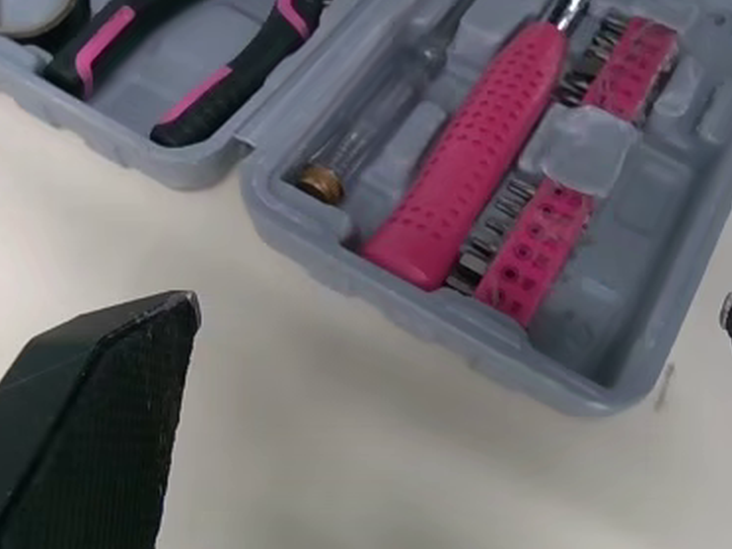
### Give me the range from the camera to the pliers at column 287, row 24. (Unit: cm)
~23.7 cm

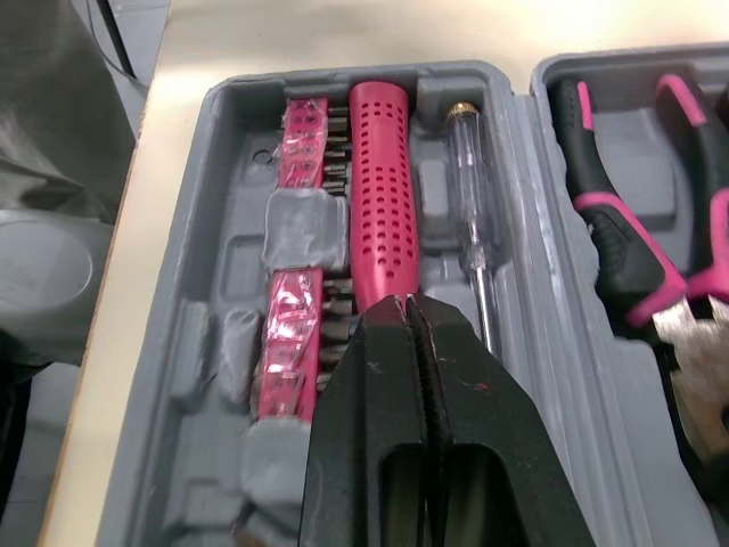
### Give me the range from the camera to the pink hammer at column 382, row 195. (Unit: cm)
~14.7 cm

